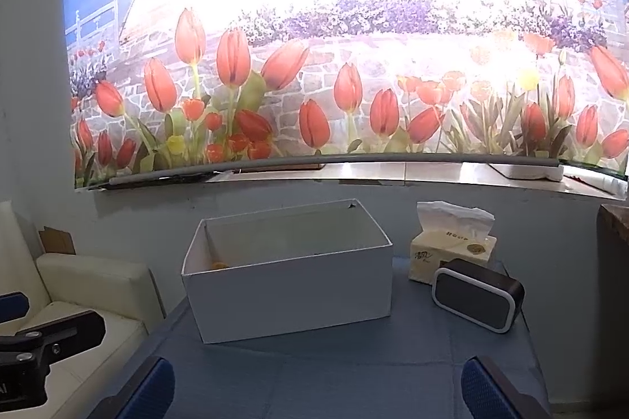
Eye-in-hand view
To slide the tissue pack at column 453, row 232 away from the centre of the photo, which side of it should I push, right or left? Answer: left
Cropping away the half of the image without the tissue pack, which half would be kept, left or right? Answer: right
